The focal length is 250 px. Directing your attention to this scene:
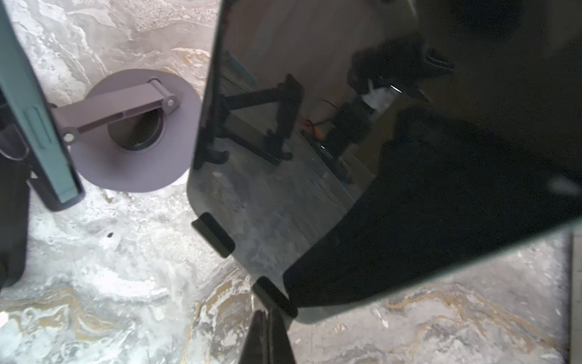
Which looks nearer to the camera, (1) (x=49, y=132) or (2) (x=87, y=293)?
(1) (x=49, y=132)

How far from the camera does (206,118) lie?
0.237 feet

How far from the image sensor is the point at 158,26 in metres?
0.176

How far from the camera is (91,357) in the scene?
4.59 inches

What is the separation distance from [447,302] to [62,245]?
0.734ft

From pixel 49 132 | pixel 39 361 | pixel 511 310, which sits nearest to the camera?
pixel 49 132

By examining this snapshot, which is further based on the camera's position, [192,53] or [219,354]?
[192,53]

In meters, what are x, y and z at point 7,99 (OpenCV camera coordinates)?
(-0.081, -0.022, 0.062)

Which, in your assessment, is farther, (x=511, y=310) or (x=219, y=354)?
(x=511, y=310)

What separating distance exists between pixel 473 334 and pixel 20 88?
0.736 ft

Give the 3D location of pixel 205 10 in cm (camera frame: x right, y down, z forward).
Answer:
(-6.7, -12.6, 18.7)

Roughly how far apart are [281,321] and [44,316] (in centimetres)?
13.4

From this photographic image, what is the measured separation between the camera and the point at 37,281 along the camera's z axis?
0.121 metres

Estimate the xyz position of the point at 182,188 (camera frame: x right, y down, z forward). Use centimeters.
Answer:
(-6.8, 0.3, 14.7)

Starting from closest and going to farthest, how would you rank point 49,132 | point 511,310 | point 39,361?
point 49,132 → point 39,361 → point 511,310

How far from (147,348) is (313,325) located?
3.48 inches

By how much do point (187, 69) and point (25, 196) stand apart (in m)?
0.124

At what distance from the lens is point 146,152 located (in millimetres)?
148

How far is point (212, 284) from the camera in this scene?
0.443 feet

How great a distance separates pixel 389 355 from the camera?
0.140 metres

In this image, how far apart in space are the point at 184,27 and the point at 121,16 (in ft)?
0.159

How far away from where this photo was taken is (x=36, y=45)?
0.158m

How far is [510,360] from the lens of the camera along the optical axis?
149 millimetres
